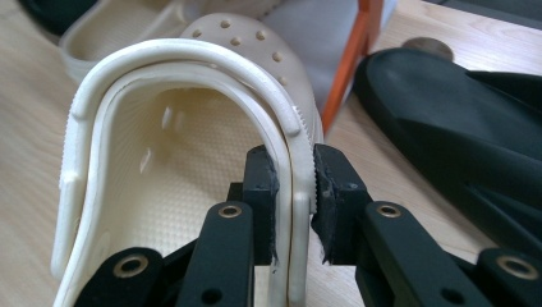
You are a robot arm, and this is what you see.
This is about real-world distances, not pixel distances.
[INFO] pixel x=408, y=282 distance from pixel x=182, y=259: 0.048 meters.
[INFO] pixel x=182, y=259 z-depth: 0.066 meters.
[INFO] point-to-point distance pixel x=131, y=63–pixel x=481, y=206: 0.201 meters.
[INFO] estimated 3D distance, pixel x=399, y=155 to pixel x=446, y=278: 0.179 meters.
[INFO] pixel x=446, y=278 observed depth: 0.050 meters.
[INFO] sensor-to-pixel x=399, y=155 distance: 0.215 meters.
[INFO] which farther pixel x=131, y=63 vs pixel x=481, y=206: Pixel x=481, y=206.
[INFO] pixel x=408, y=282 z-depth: 0.050 meters.
